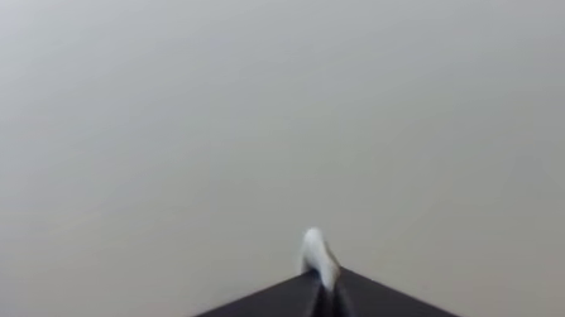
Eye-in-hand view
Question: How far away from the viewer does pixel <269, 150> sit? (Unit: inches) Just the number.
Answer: 20.2

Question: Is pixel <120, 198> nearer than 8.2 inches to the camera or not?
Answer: Nope

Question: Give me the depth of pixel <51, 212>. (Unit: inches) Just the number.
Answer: 19.2

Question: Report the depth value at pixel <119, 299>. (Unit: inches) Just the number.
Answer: 20.2

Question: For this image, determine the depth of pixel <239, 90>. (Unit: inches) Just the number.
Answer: 19.7

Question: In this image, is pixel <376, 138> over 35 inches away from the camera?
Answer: Nope

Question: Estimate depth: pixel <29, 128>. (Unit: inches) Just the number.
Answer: 18.6

